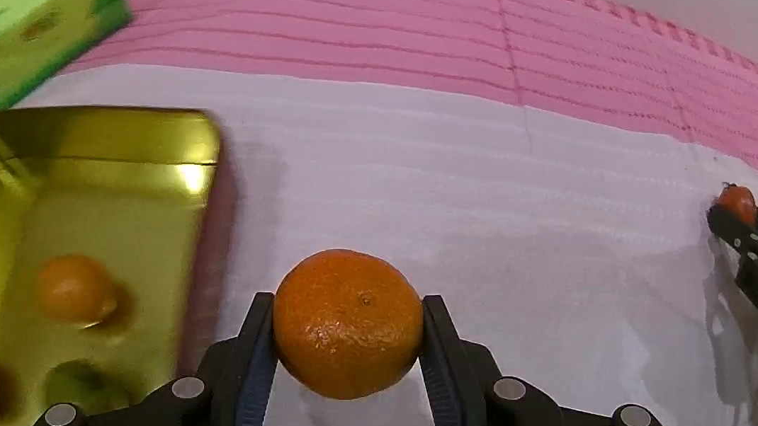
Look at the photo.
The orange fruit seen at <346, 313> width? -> 36 mm
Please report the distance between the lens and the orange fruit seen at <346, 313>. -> 98 mm
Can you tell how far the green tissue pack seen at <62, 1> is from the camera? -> 230 mm
